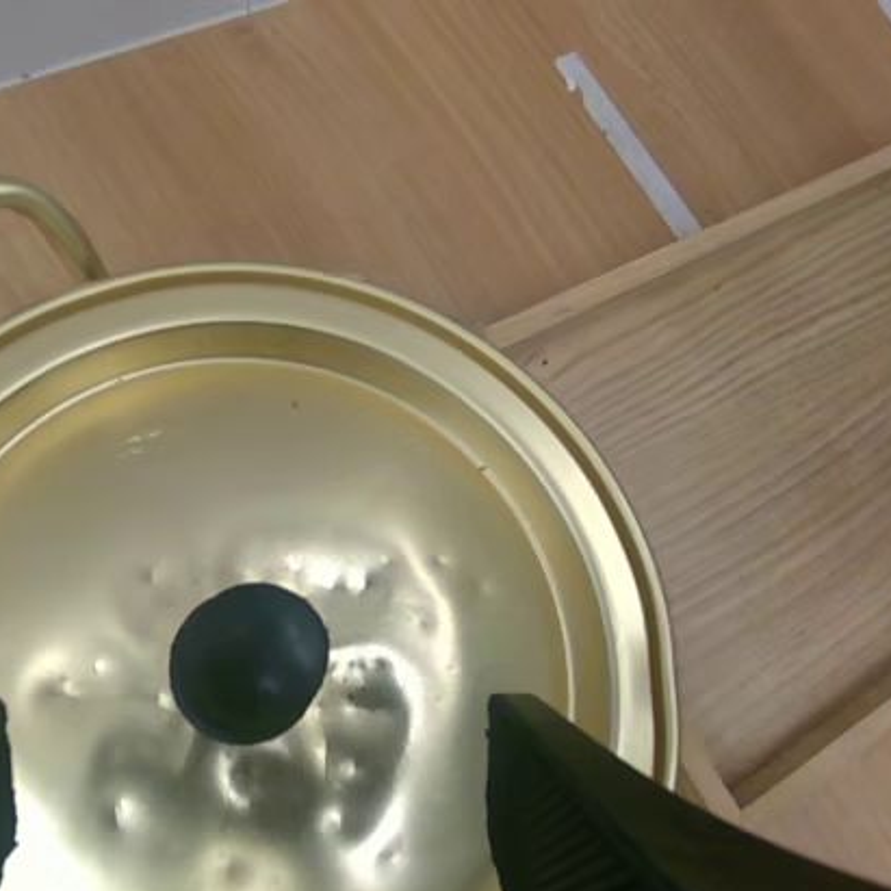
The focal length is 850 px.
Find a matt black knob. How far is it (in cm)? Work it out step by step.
Position in the image: (250, 660)
Opposite edges: (170, 664), (328, 664)
Size in pixels = 328 − 170 = 158 px
True size ≈ 2.7 cm
Distance from the camera = focal length × true size / size in pixels = 850 × 2.7 / 158 = 14.5 cm
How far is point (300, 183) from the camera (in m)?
0.283
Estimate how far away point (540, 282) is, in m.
0.290
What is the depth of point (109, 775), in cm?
15.0
